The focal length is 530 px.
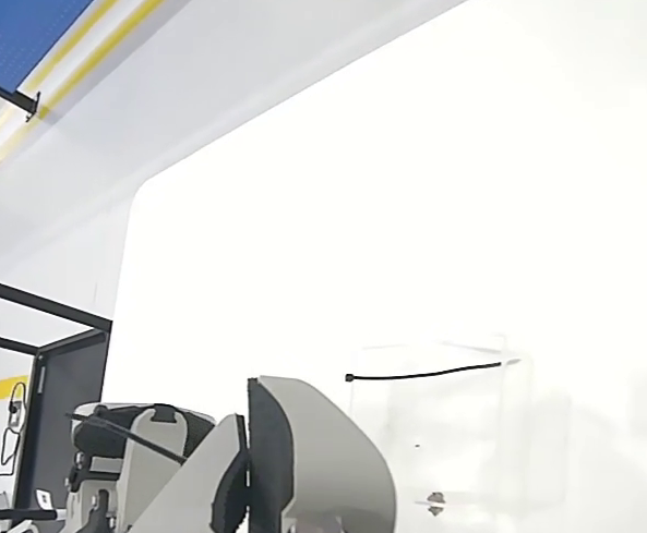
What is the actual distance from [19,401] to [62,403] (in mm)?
1320

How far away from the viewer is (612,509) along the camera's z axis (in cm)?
25.4

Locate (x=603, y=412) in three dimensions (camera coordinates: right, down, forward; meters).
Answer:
(0.146, 0.076, 0.276)

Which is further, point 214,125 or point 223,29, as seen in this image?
point 223,29

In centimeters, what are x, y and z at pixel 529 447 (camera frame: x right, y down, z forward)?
(11.4, 10.1, 28.9)

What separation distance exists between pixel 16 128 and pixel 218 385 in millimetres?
3496

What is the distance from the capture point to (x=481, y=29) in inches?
16.97

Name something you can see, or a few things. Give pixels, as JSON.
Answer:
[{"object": "clear sheet", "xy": [456, 508]}, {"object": "spare black zip tie", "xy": [432, 374]}]

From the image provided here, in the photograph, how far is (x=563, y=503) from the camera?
0.878 ft

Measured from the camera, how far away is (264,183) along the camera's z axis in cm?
52.0

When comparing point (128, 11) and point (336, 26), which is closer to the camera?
point (336, 26)

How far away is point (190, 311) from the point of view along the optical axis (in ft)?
1.705

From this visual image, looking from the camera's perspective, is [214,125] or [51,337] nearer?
[214,125]

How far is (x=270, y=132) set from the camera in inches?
21.49

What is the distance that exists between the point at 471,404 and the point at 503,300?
0.068m

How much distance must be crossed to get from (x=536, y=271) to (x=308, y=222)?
19.9 cm

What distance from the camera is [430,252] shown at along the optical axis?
37.9 centimetres

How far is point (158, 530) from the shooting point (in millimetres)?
82
